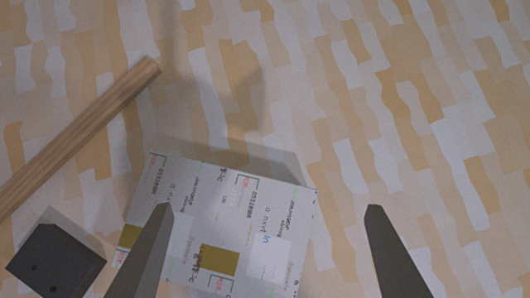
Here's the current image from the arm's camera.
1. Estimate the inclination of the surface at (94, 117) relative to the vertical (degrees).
Around 90 degrees
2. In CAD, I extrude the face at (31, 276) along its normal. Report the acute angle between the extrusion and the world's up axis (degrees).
Around 0 degrees
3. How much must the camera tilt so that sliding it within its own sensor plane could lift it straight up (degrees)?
Around 76 degrees
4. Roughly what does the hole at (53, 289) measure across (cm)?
Around 0.6 centimeters
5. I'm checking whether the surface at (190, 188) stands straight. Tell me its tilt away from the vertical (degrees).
Around 90 degrees
